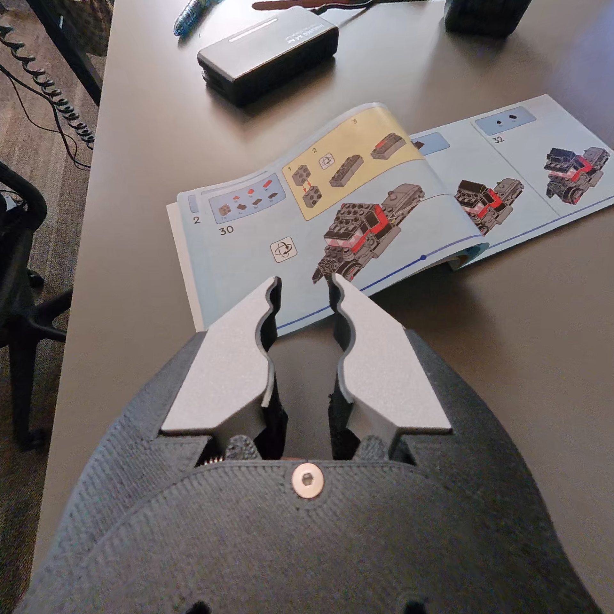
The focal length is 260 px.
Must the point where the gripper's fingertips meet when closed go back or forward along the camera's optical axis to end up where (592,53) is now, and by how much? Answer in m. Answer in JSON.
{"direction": "forward", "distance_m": 0.123}

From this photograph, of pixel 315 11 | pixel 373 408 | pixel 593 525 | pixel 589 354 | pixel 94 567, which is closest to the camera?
pixel 94 567

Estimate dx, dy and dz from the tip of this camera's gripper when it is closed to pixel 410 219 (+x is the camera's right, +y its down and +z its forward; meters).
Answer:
(0.061, -0.036, 0.000)

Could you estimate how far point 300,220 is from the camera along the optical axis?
0.182 meters

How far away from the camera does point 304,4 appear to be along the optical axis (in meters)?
0.299

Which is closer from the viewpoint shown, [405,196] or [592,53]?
[405,196]

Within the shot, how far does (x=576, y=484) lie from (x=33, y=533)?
1.246 metres

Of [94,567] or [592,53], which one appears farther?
[592,53]

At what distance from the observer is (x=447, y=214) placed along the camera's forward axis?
0.151 metres

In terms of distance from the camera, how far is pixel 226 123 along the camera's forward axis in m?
0.227

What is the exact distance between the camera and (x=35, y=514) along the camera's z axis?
2.494ft

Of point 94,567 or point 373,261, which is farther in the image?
point 373,261

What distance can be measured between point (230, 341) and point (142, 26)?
1.288ft

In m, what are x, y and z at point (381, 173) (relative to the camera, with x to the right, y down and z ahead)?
(0.048, -0.085, 0.164)

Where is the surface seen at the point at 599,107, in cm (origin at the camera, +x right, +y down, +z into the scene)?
(27.6, -18.9, 24.4)

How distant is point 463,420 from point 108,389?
17.4 centimetres

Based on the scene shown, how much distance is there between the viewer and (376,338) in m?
0.091

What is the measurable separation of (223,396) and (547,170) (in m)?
0.296

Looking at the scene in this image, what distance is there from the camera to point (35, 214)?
63.2 centimetres

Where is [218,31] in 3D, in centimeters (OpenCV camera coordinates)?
(-9.4, -29.5, 27.6)

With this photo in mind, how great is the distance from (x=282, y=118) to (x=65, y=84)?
222.4cm

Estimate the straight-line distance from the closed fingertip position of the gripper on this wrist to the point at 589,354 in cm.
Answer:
18.1

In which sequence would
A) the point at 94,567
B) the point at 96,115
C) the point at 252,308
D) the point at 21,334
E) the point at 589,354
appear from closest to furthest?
the point at 94,567, the point at 252,308, the point at 589,354, the point at 21,334, the point at 96,115

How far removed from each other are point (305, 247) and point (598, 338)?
19.6cm

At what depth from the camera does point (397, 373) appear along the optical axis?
0.078 m

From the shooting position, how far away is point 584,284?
0.582 ft

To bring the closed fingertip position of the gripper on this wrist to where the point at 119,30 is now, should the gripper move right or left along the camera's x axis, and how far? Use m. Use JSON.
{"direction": "left", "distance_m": 0.197}
